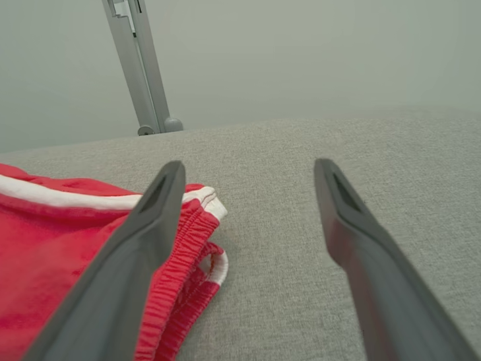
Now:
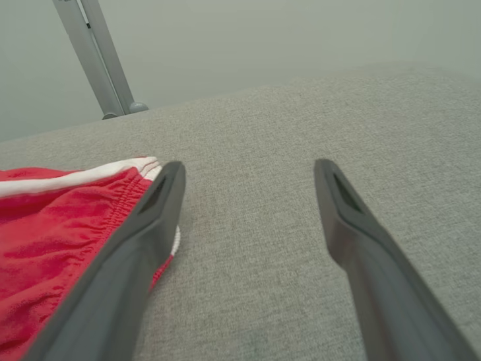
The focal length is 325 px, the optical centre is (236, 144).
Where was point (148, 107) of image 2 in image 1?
[183, 124]
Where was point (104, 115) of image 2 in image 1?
[140, 127]
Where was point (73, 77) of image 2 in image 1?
[115, 89]
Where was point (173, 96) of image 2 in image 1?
[207, 115]
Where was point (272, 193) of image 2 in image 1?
[315, 232]
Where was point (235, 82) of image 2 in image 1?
[268, 106]
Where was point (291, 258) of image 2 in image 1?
[334, 301]
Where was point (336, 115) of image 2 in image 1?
[377, 157]
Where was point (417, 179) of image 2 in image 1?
[461, 233]
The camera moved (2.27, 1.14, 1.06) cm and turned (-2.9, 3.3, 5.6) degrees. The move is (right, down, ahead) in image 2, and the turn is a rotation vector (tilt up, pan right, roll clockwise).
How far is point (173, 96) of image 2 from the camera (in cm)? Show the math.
Match in image 1: (207, 115)
Lens distortion: small
Without the rotation = (207, 115) rotated by (2.9, -3.3, -5.6) degrees = (184, 102)
Shift in x = 184 − 173 = 11 px
Pixels from centre = 184 − 236 = -52 px
Depth = (focal length × move right − pixels from centre × move ahead) / shift = (325 × 2.27 − (-52) × 1.06) / 11 = (737.75 − (-55.12)) / 11 = 792.87 / 11 = 72.1 cm
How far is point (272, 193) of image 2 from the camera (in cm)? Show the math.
Match in image 1: (315, 232)
Lens distortion: small
Without the rotation = (315, 232) rotated by (2.9, -3.3, -5.6) degrees = (302, 207)
Shift in x = 302 − 272 = 30 px
Pixels from centre = 302 − 236 = 66 px
Depth = (focal length × move right − pixels from centre × move ahead) / shift = (325 × 2.27 − 66 × 1.06) / 30 = (737.75 − 69.96) / 30 = 667.79 / 30 = 22.3 cm
